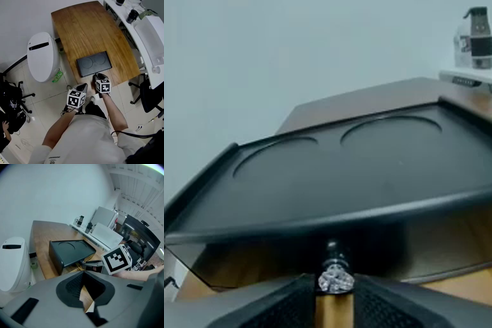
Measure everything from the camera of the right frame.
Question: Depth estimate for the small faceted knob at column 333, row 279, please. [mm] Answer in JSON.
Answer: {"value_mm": 99}

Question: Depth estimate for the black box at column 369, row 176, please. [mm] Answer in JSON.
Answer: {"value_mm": 116}

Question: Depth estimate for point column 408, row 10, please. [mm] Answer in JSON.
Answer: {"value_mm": 665}

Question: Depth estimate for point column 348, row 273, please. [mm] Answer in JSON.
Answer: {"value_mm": 100}

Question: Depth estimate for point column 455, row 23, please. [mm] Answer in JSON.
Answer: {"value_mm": 666}

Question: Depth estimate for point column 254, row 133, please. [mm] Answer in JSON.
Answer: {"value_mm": 933}

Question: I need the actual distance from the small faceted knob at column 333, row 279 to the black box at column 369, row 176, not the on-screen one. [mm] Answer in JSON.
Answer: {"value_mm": 64}

